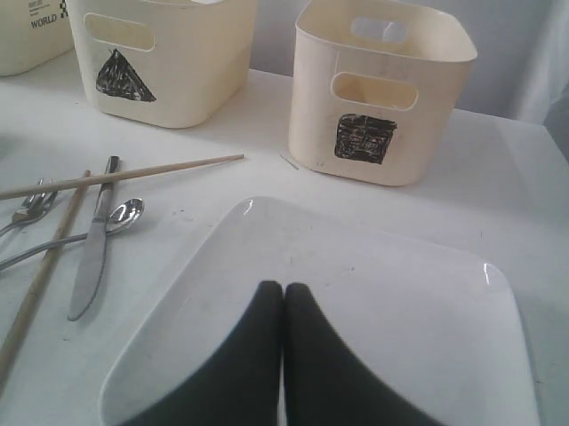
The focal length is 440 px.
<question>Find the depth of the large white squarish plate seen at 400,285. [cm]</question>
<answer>35.6 cm</answer>
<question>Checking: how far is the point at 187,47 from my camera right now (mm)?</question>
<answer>467 mm</answer>
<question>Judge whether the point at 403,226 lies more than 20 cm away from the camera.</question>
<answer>Yes</answer>
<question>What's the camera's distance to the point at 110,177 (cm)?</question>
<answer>42.2 cm</answer>
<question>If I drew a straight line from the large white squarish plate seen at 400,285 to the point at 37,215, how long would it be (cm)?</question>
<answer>31.2 cm</answer>
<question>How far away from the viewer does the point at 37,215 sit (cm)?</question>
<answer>38.0 cm</answer>
